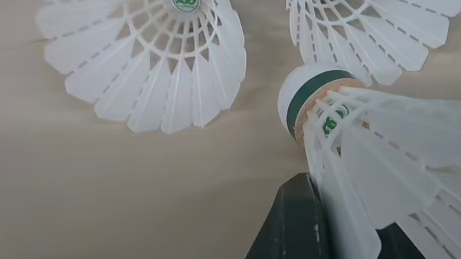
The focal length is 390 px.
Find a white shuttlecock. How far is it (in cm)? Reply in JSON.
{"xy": [141, 24], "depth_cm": 14.6}
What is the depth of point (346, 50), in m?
0.150
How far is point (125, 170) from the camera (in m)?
0.126
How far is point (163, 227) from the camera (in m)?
0.110
